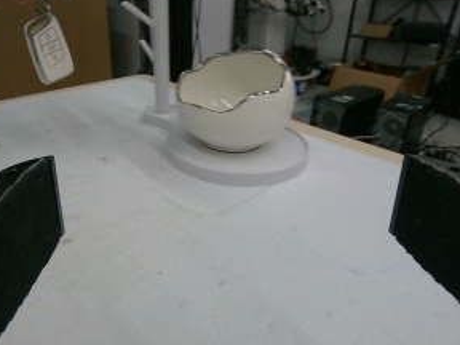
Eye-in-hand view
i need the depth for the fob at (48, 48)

Maybe 33.5 cm.

